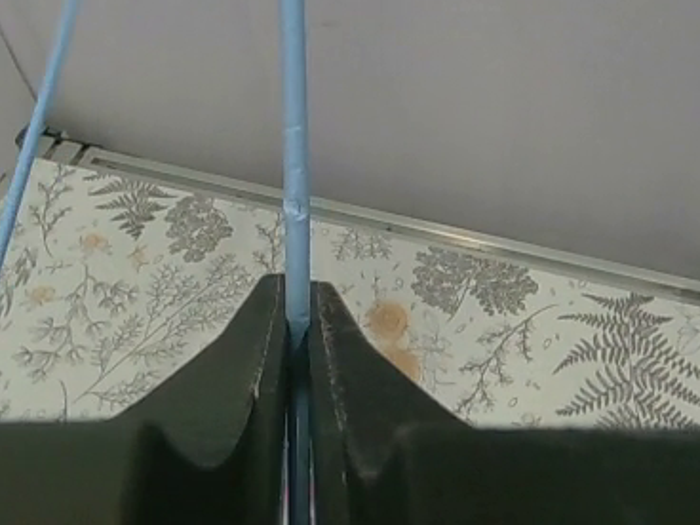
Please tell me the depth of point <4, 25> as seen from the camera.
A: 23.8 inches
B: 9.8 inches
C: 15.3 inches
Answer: A: 23.8 inches
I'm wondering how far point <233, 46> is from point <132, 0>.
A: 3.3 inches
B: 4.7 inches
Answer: A: 3.3 inches
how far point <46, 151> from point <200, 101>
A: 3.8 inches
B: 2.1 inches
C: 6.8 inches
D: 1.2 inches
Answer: C: 6.8 inches
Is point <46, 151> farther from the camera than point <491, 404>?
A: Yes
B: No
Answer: A: Yes
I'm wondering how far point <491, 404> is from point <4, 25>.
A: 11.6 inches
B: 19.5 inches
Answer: B: 19.5 inches
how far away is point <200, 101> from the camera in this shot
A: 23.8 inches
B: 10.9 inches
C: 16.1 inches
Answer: A: 23.8 inches
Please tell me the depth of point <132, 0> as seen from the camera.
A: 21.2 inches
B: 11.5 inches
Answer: A: 21.2 inches
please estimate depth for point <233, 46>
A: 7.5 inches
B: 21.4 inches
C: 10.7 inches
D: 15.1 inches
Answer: B: 21.4 inches
